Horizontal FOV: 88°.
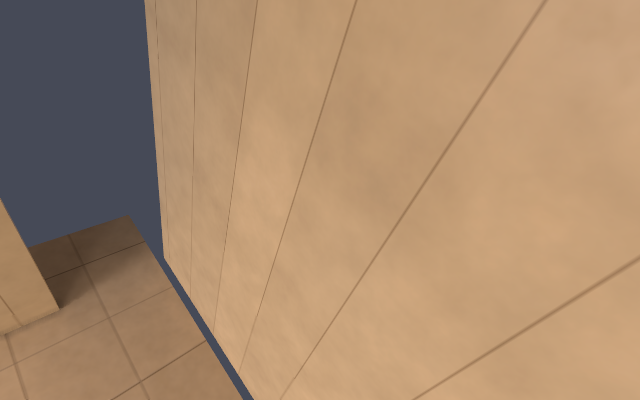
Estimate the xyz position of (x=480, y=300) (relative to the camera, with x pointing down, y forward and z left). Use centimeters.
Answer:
(19.5, 64.5, -31.1)

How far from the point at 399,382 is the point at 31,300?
2.015m

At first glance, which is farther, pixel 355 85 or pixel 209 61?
pixel 209 61

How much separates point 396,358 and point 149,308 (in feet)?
6.062

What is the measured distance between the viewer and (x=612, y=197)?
0.447 meters

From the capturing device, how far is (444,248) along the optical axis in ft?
2.183

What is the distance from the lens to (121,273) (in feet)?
7.439

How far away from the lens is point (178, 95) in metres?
1.338

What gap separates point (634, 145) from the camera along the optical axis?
0.415 m

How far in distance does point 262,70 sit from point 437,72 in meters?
0.507

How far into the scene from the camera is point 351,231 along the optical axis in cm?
85.1

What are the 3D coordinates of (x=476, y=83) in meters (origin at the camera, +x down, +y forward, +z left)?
(-0.183, 0.523, -0.246)

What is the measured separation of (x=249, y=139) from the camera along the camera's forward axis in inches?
41.73

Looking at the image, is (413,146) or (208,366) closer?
(413,146)

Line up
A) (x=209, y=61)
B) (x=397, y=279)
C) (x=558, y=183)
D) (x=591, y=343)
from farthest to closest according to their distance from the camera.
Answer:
(x=209, y=61) > (x=397, y=279) > (x=591, y=343) > (x=558, y=183)

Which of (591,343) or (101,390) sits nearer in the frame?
(591,343)

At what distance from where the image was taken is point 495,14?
475 millimetres

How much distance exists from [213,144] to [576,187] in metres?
1.112

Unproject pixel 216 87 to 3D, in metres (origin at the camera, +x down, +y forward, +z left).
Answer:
(-0.373, 1.103, 0.343)

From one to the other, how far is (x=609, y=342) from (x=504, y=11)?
0.517 meters

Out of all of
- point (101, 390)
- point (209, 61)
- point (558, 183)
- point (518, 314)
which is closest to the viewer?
point (558, 183)

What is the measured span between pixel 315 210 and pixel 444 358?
0.479 m

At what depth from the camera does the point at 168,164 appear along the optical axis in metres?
1.697
